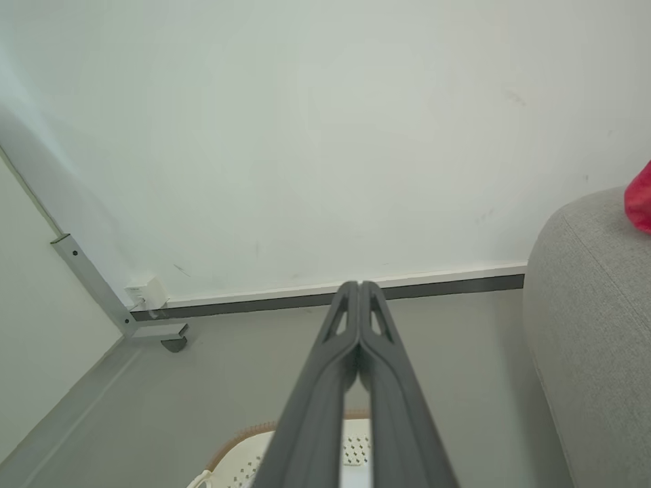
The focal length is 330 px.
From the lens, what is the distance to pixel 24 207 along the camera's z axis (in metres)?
0.786

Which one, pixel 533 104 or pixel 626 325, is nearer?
pixel 626 325

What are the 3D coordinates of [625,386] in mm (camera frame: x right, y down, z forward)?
(234, 111, 221)

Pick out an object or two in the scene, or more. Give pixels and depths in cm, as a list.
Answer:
- seat (643,352): 21.9 cm

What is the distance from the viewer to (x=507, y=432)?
18.75 inches

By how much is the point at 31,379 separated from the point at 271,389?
20.05 inches

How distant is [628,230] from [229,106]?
69.9cm

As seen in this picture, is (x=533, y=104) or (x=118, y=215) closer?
(x=533, y=104)

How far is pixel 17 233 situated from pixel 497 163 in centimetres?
101.4

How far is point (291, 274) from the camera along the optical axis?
89.8 cm

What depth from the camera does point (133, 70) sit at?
73.1 cm

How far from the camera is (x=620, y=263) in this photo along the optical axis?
0.281 m

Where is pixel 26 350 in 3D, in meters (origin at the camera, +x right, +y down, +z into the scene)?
(-0.635, 0.227, 0.733)

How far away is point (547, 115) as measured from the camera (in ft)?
1.843

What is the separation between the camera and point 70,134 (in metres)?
0.854

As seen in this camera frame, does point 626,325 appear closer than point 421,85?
Yes

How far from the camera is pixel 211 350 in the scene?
908 millimetres

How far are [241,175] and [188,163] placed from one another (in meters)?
0.127
